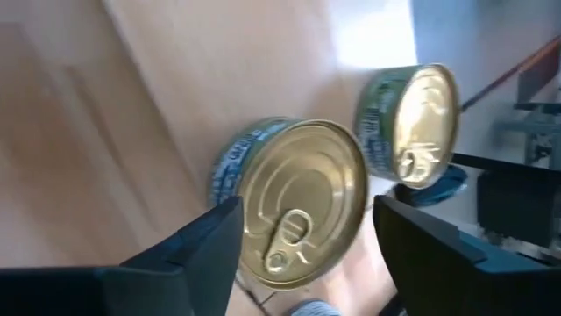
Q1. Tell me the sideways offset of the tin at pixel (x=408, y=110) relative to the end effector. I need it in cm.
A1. right by 6.4 centimeters

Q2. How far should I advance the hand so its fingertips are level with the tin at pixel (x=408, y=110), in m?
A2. roughly 0.076 meters

